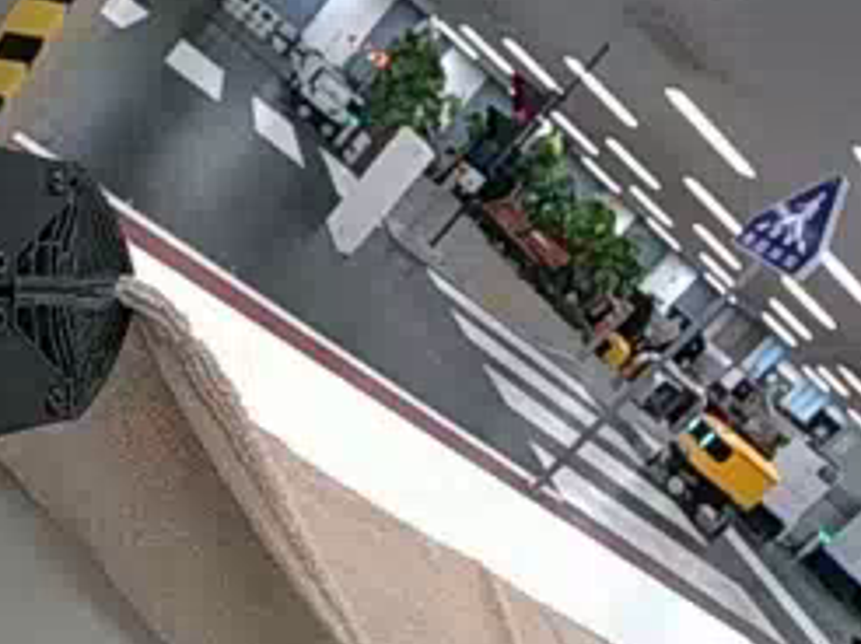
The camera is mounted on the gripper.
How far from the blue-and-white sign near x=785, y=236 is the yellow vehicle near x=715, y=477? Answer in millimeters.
That's roughly 3206 mm.
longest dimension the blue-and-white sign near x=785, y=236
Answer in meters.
It's 0.467 m long.
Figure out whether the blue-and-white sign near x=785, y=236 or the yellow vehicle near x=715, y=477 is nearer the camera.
That would be the blue-and-white sign.
